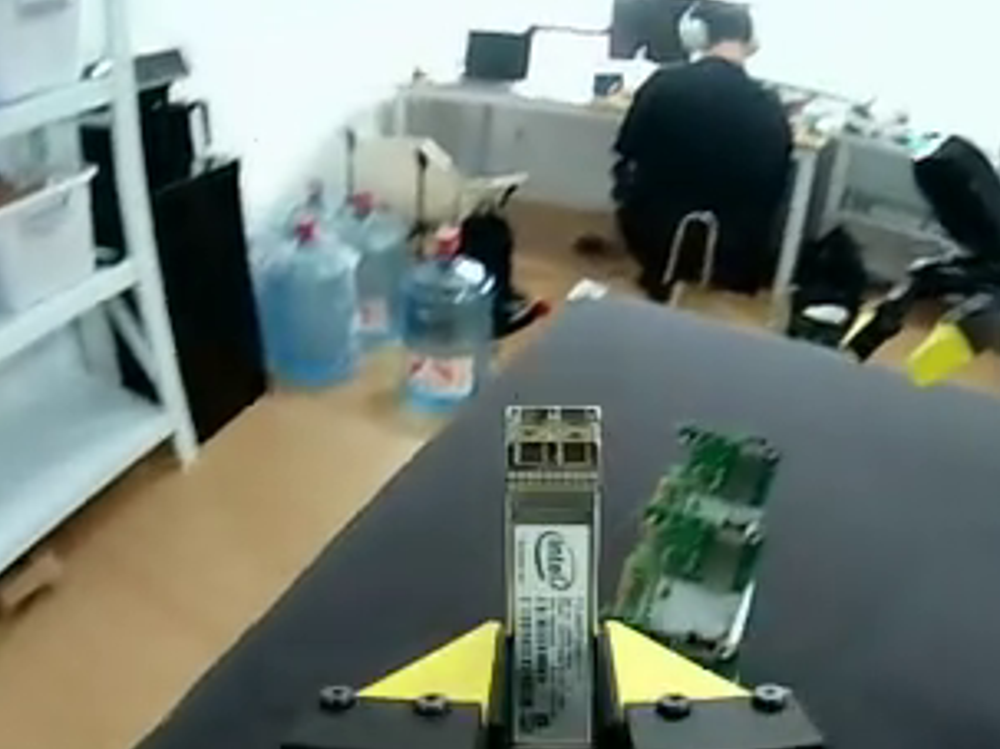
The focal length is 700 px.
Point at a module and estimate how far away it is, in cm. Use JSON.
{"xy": [691, 569], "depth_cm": 35.2}
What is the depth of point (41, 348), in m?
1.519
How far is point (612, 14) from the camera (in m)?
2.709
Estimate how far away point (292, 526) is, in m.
1.500
